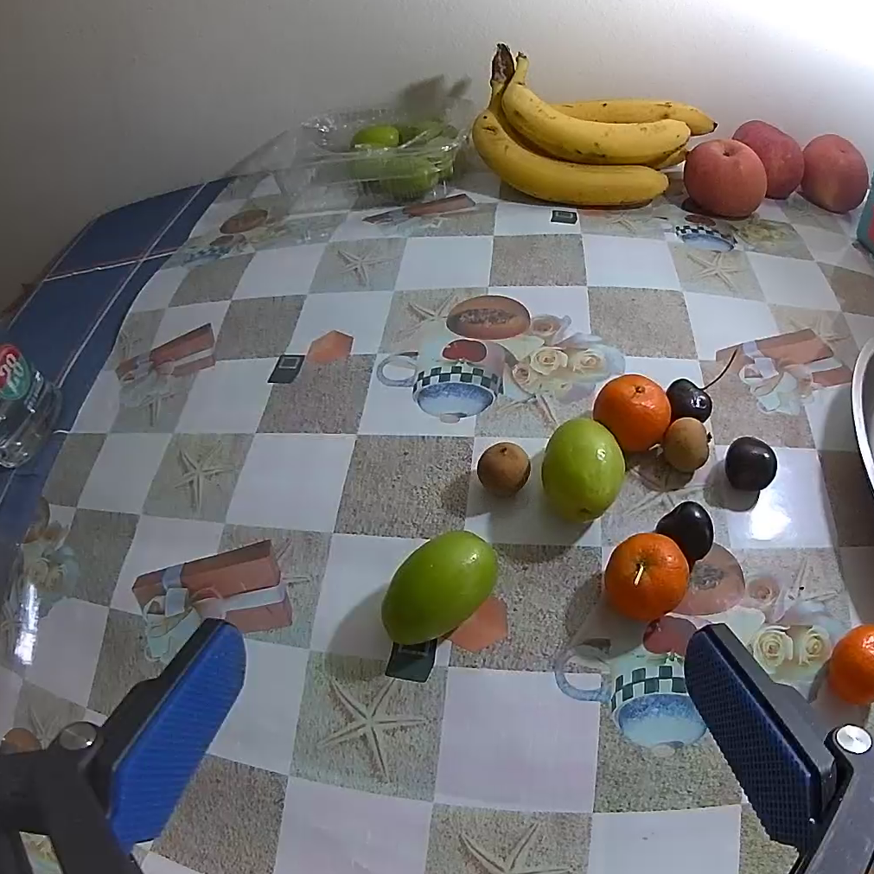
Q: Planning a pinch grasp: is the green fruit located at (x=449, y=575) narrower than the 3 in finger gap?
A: yes
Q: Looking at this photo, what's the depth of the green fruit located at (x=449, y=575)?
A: 8.4 in
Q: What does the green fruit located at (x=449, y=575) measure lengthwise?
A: 2.2 in
